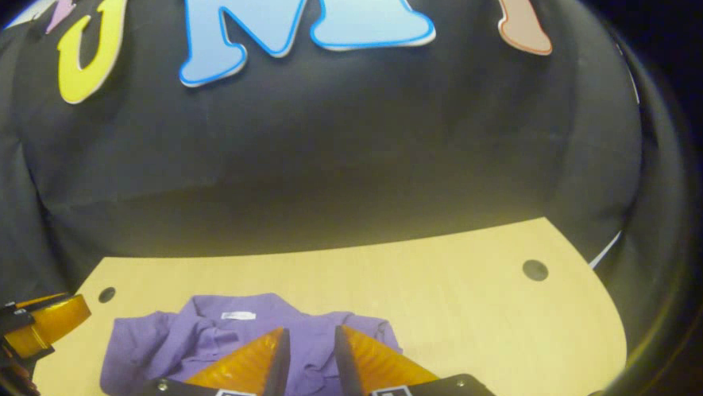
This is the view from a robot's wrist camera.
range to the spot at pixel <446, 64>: 337 mm
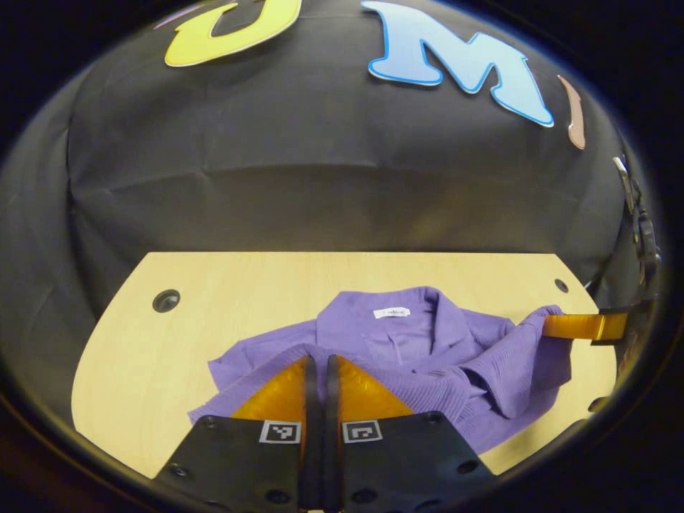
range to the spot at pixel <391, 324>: 287 mm
